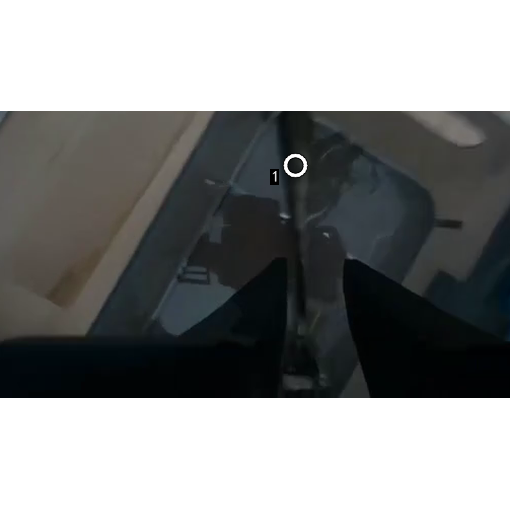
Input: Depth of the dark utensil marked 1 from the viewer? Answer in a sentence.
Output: It's 19.4 cm away.
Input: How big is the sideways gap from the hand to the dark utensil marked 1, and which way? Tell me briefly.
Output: Around 0.7 cm left.
